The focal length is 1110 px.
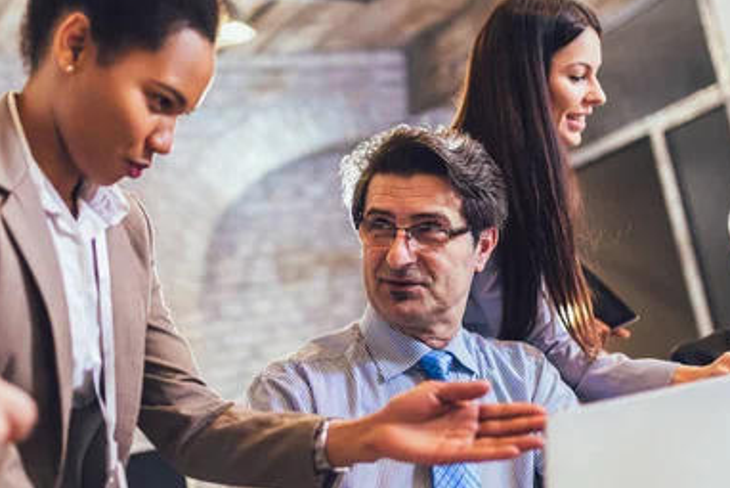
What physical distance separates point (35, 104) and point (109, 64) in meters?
0.12

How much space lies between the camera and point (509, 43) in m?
2.15

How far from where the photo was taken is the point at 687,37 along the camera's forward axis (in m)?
4.92

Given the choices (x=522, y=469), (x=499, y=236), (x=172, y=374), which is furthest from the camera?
(x=499, y=236)

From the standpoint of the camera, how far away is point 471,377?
1.77 m

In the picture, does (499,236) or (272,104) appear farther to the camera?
(272,104)

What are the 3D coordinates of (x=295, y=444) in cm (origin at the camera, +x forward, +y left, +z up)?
(127, 8, -23)

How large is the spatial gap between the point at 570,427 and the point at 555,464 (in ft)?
0.11

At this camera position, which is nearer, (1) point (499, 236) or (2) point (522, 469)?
(2) point (522, 469)

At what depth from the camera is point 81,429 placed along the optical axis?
48.5 inches

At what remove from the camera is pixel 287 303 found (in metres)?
6.56

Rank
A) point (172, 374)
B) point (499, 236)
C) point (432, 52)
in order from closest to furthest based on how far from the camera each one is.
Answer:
point (172, 374)
point (499, 236)
point (432, 52)

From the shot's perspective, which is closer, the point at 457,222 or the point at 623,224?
the point at 457,222

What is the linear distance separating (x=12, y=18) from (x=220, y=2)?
4162 millimetres

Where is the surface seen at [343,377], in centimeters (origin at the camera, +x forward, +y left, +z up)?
(171, 3, -21)

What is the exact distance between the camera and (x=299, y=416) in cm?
132

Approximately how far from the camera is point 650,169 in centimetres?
523

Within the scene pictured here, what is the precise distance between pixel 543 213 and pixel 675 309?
3.31 metres

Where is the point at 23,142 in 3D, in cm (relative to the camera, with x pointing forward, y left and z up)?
(122, 37, 11)

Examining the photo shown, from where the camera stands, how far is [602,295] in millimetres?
2388

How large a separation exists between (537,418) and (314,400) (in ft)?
1.75

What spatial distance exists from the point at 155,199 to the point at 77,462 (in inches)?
188

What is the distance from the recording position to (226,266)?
21.1 feet
